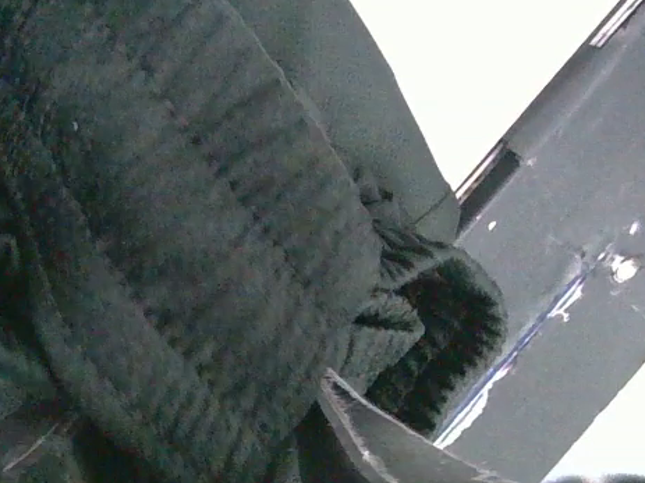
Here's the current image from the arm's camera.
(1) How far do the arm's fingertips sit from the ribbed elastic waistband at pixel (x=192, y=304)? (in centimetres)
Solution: 3.7
